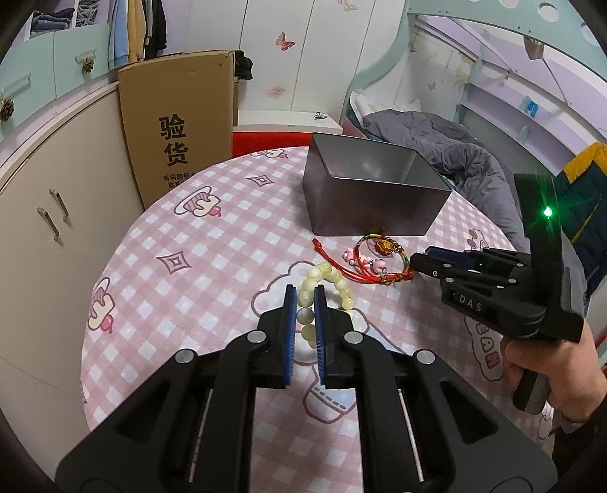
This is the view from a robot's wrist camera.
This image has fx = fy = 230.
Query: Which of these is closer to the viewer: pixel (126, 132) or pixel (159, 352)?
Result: pixel (159, 352)
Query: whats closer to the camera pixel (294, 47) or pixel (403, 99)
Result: Pixel (294, 47).
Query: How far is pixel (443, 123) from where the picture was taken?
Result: It's 128.5 cm away.
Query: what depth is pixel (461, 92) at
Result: Around 147.9 cm.
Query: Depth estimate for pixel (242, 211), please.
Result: Looks like 23.3 cm.
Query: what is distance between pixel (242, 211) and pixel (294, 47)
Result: They're about 144.1 cm apart.
